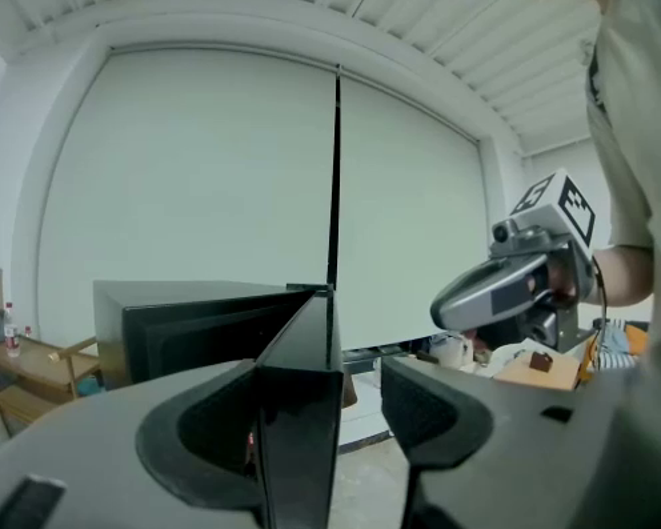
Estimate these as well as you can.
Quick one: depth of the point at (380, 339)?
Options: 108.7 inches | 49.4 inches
49.4 inches
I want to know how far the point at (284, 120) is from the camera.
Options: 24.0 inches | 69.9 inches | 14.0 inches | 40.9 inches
40.9 inches
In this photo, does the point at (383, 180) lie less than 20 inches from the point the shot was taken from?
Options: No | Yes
No
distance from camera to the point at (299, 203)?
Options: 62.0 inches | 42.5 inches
42.5 inches
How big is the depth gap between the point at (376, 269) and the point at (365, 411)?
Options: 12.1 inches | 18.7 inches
12.1 inches
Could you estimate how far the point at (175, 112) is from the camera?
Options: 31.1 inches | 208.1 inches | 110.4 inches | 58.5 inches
31.1 inches
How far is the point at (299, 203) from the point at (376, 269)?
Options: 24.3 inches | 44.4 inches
24.3 inches
